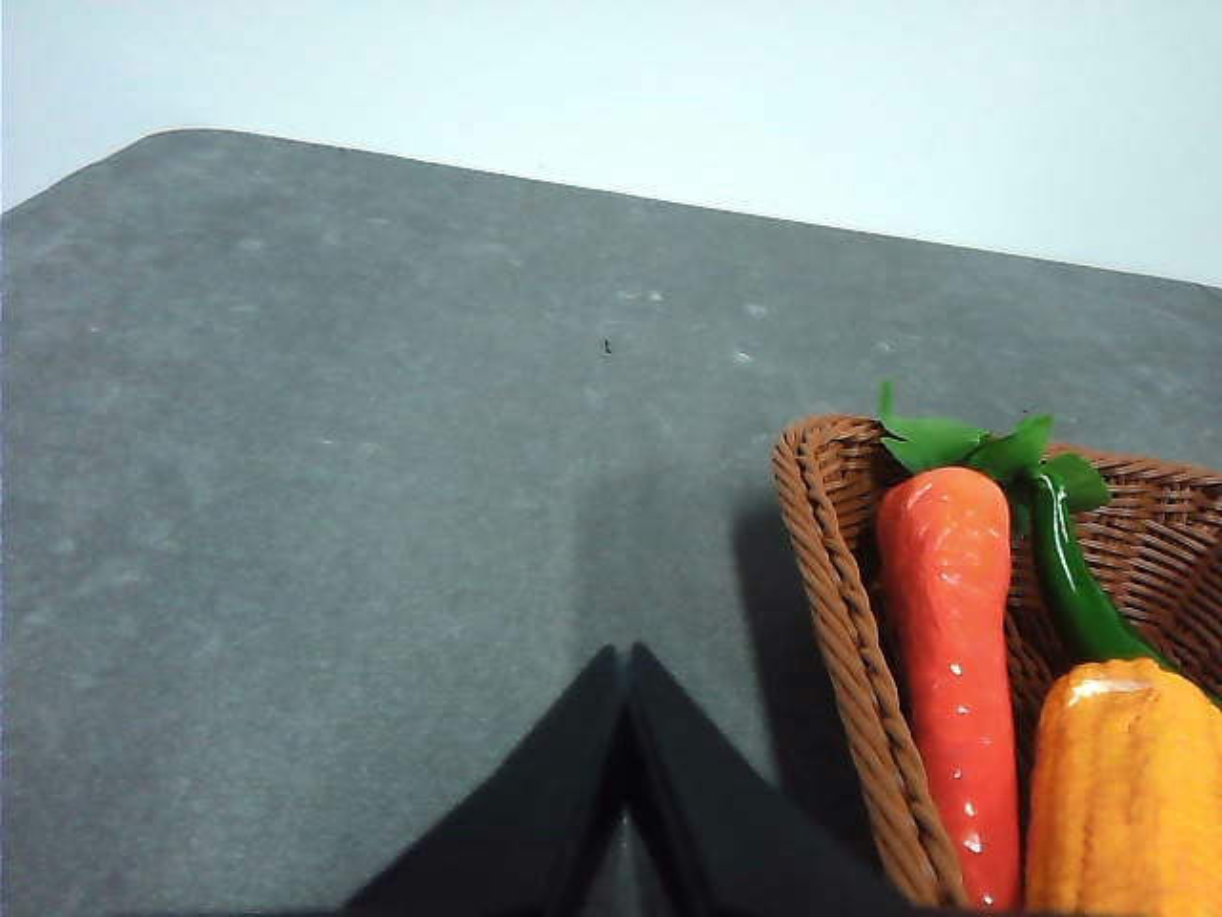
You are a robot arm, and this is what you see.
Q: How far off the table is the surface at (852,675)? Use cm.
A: 7 cm
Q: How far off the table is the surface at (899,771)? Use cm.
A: 6 cm
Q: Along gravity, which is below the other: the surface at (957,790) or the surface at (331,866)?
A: the surface at (331,866)
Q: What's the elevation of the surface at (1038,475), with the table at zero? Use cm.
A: 7 cm
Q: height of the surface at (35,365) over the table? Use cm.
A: 0 cm
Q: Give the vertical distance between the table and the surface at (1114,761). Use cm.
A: 5 cm
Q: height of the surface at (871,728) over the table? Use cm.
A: 7 cm
